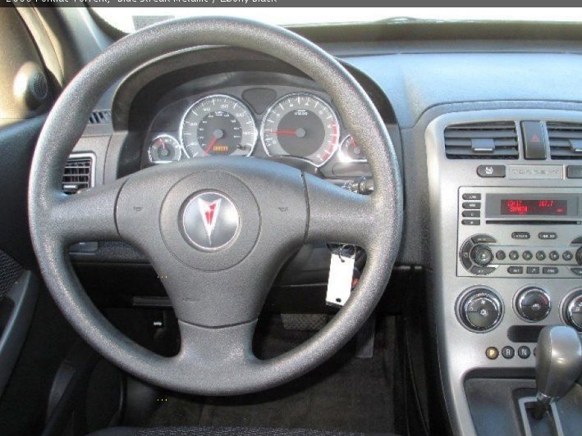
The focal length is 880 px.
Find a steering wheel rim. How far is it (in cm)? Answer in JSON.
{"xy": [265, 188], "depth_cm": 96.7}
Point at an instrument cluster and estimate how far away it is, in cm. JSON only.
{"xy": [256, 129], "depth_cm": 122.2}
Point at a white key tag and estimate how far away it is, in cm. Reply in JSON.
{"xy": [340, 279], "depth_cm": 104.7}
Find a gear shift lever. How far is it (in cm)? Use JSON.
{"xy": [556, 365], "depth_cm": 102.1}
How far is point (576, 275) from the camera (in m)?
1.15
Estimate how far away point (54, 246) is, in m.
0.97
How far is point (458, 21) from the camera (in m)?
1.36
